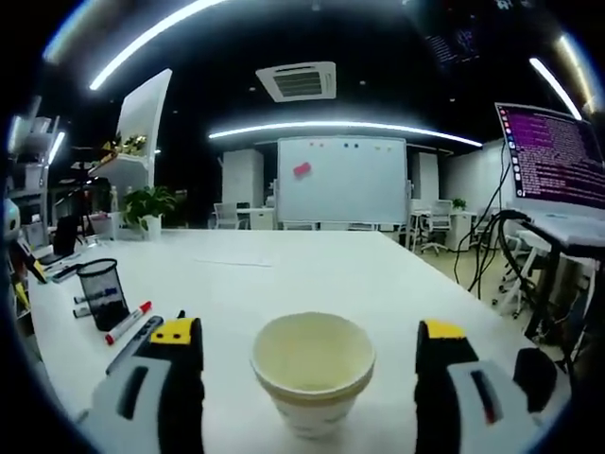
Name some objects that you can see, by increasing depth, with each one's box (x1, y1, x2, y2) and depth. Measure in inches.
white paper cup: [251, 312, 375, 438], 3.5 in
green potted plant: [122, 186, 176, 240], 31.3 in
whiteboard: [277, 136, 407, 224], 50.5 in
red whiteboard eraser: [293, 162, 311, 177], 51.6 in
ceiling air conditioner: [256, 61, 337, 102], 82.1 in
white cabinet: [445, 212, 473, 252], 119.1 in
white office chair: [421, 201, 453, 255], 121.5 in
white cabinet: [250, 209, 275, 230], 131.7 in
green potted plant: [452, 198, 467, 211], 132.4 in
white office chair: [214, 203, 246, 230], 134.8 in
white cabinet: [222, 149, 264, 207], 220.8 in

